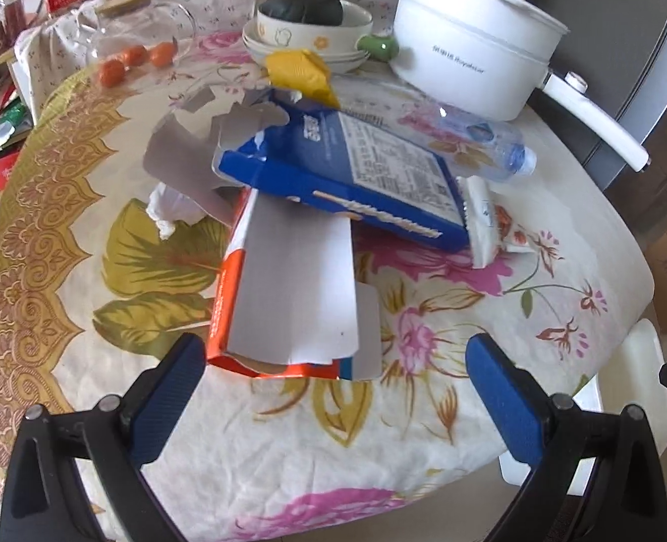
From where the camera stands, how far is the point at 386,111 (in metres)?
0.308

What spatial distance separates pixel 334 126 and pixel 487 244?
5.22 inches

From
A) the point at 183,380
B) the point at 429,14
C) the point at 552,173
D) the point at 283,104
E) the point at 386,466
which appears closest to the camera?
the point at 183,380

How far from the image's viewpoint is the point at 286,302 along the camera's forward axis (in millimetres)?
143

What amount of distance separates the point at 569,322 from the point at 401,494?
7.55 inches

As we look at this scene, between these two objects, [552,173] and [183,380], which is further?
[552,173]

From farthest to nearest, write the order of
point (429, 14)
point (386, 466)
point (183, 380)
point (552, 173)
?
1. point (552, 173)
2. point (429, 14)
3. point (386, 466)
4. point (183, 380)

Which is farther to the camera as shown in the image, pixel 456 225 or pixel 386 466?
pixel 456 225

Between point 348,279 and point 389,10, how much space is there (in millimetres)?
525

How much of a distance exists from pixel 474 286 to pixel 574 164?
0.335 meters

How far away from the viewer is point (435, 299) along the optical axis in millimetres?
203

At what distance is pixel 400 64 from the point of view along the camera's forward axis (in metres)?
0.320

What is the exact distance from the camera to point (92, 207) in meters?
0.198

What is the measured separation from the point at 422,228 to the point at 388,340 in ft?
0.241

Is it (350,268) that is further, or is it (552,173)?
(552,173)

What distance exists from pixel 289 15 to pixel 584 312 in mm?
429

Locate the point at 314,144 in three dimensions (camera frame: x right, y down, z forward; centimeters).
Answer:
(-1.1, -6.8, 15.8)

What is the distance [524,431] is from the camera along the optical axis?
63mm

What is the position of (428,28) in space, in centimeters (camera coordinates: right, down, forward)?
(10.7, -27.0, 25.7)

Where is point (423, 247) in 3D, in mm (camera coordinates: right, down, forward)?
(67, -17, 223)

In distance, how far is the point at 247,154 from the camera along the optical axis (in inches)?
5.25

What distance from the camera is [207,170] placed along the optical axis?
15.7 centimetres

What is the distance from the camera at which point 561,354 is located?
0.625 ft
